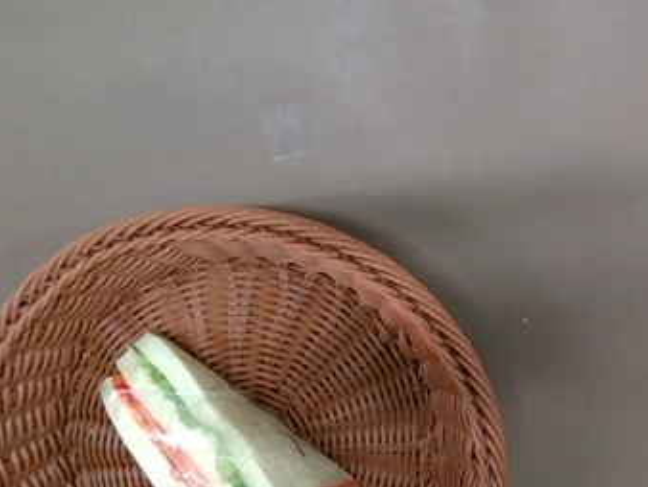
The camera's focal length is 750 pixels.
(1) Depth to the sandwich at (227, 457), please. Roughly is fine.
Solution: The camera is 37 centimeters from the sandwich at (227, 457).
(2) Depth of the spot at (234, 324) from the viewer? Roughly is fine.
Solution: Estimated at 45 centimeters.
(3) Guess how far the basket at (45, 338) is from the lens. Roughly is fine.
Solution: About 43 centimeters from the camera.
(4) What is the direct line distance between the basket at (45, 338) and the sandwich at (227, 457)? Roughly is fine.
Solution: Roughly 13 centimeters in a straight line.
(5) Checking: how far is the table at (583, 14) from my camera right now? Roughly is fine.
Solution: 40 centimeters or so.
(6) Please determine how far apart the table at (583, 14) and the spot at (606, 144) are. Roughly is fine.
Solution: Somewhere around 7 centimeters.
